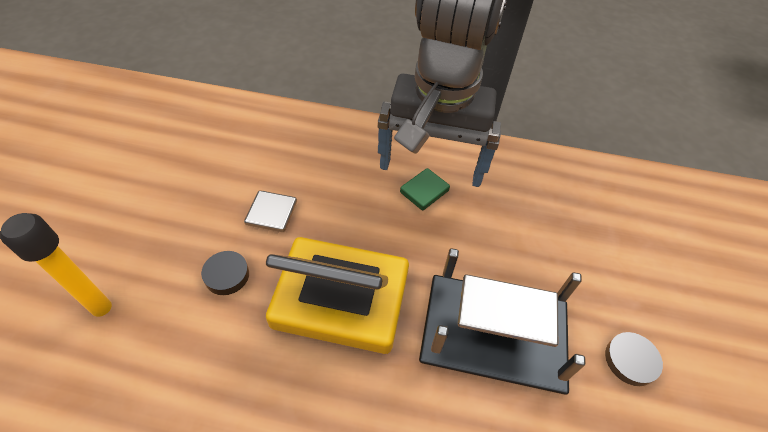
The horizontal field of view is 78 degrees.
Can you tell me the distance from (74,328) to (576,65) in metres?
2.197

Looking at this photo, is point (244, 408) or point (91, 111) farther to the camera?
point (91, 111)

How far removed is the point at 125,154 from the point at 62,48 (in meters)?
1.866

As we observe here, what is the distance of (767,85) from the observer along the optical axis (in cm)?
213.6

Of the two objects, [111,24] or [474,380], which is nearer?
[474,380]

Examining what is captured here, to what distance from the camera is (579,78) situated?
2.109m

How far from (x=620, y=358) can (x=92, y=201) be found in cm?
66.9

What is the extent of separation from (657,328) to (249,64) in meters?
1.935

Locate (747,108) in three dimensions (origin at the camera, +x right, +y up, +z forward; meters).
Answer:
(1.554, 0.460, 2.035)

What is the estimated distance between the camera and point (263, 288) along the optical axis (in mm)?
559

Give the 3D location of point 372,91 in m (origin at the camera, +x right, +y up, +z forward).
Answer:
(-0.048, 0.523, 1.998)

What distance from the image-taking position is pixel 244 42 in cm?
216.2

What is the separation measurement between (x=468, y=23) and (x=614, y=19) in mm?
2420

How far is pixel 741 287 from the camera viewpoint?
58.7 centimetres

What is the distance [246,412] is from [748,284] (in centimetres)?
61.0

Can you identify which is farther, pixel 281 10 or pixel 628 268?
pixel 281 10

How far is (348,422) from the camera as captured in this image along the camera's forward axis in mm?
476

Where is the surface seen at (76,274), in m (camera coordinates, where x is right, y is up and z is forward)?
(-0.304, -0.058, 0.471)

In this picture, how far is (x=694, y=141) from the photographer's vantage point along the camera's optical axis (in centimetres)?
190.1

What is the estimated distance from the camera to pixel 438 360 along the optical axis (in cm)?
50.9

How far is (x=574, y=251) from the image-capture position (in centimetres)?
60.8

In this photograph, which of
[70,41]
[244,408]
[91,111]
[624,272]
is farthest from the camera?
[70,41]

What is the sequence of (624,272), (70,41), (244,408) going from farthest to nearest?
(70,41)
(624,272)
(244,408)
